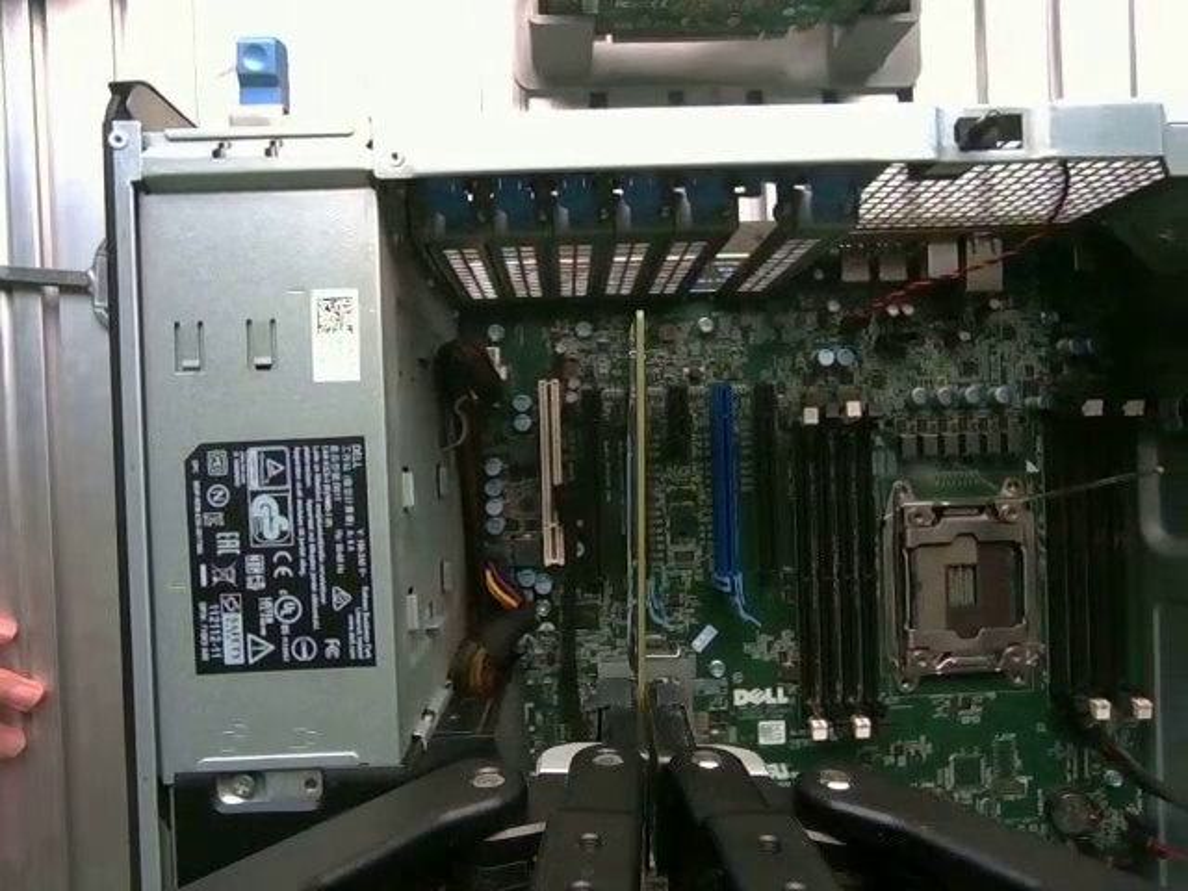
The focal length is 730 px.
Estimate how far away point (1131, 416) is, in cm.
35.3
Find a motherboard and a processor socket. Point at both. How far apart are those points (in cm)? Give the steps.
Motherboard: pixel (856, 589), depth ≈ 35.1 cm
Processor socket: pixel (958, 557), depth ≈ 35.1 cm
Gap in the image plane ≈ 5.2 cm
Depth gap = 35.1 - 35.1 = 0.0 cm
Total distance = √(gap in the image plane² + depth gap²) = √(5.2² + 0.0²) = 5.2 cm
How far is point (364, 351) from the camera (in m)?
0.203
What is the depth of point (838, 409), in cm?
33.5
